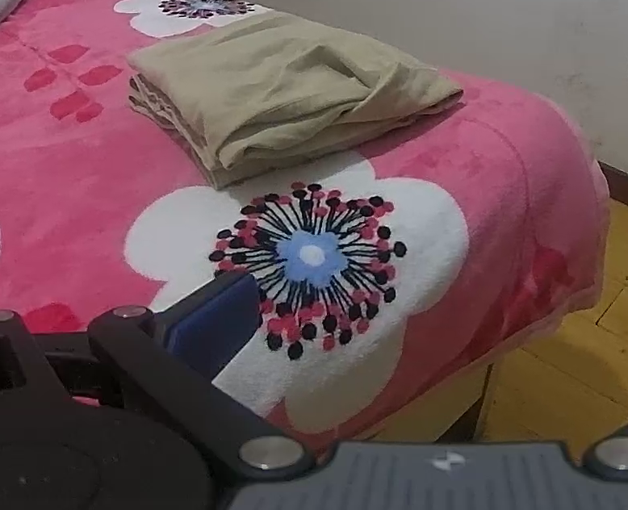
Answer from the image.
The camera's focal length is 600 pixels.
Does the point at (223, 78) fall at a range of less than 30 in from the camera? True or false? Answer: true
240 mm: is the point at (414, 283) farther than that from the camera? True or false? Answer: true
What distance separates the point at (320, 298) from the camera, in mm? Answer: 381 mm
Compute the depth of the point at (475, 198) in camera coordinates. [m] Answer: 0.443 m
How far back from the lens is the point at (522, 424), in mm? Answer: 862 mm
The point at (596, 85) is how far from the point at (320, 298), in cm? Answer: 103.6 cm
